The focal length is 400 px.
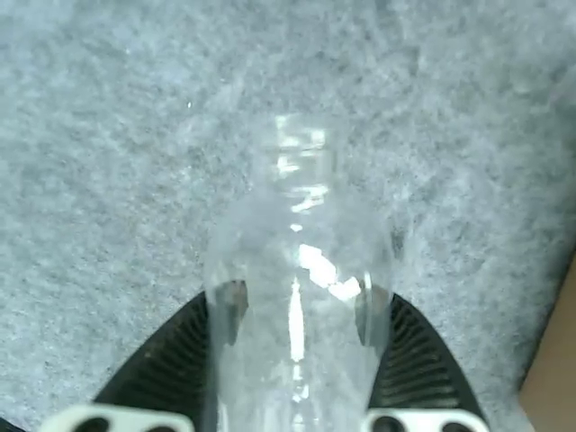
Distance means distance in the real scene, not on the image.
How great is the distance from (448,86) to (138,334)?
16.4 cm

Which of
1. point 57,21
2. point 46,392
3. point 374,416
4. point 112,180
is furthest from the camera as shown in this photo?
point 46,392

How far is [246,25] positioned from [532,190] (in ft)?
0.388

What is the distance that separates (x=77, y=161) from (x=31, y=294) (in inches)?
2.72

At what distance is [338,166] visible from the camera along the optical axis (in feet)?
0.467

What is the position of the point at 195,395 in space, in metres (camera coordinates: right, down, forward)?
(-0.022, 0.038, 0.086)

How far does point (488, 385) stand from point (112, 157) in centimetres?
19.1

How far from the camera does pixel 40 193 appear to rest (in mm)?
158

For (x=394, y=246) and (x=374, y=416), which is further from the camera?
(x=394, y=246)

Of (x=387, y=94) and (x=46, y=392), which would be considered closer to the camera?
(x=387, y=94)

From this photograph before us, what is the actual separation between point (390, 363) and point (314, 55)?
0.322 feet

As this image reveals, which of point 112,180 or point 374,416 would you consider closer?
point 374,416

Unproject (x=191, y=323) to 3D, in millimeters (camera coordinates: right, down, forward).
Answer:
(-28, 28, 105)

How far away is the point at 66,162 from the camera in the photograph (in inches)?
6.01

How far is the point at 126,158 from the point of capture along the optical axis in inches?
5.96

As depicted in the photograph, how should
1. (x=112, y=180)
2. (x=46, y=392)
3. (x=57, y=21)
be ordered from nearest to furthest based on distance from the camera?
(x=57, y=21)
(x=112, y=180)
(x=46, y=392)

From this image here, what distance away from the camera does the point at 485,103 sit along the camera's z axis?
0.140 meters

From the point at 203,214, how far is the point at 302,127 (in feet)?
0.174

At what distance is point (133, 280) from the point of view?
173mm

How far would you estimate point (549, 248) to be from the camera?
0.530 ft

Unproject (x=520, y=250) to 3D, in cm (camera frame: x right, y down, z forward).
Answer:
(8.8, 1.4, 16.2)

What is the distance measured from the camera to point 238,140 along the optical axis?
14.8 centimetres

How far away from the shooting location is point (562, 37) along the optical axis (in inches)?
5.17
